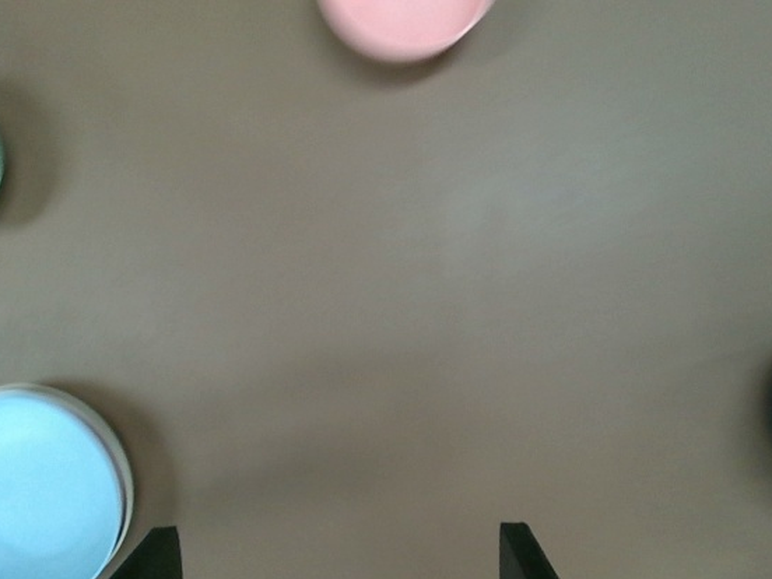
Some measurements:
To bring the fingertips to the pink plate @ (x=396, y=31), the gripper must move 0.03 meters to the right, 0.28 meters up and 0.32 meters forward.
